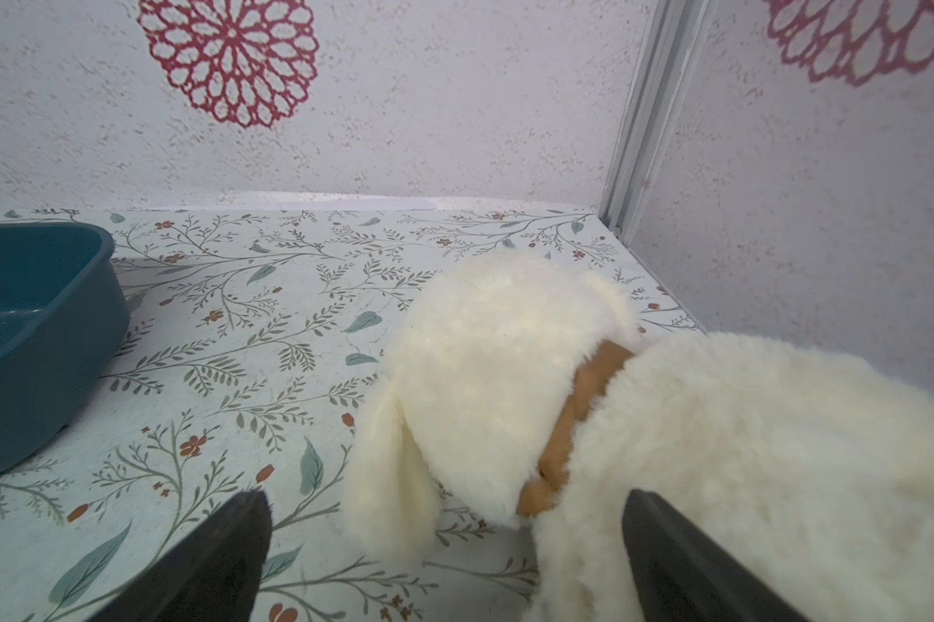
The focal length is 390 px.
[request] Distance from the jaw tips to the white plush dog @ (835, 472) along the approach axis, in centimeters? Number only.
[reply] 0.9
[request] Is the white plush dog @ (835, 472) left or right of the gripper, and by how much, in centimeters? Number only. Use signs: + is right.
[reply] 10.1
[request] Please report the up or down distance, in the wrist camera image, between the gripper's pointing line and the white plush dog @ (835, 472). (Unit: centimeters) Number only. Positive means down.
[reply] -0.5
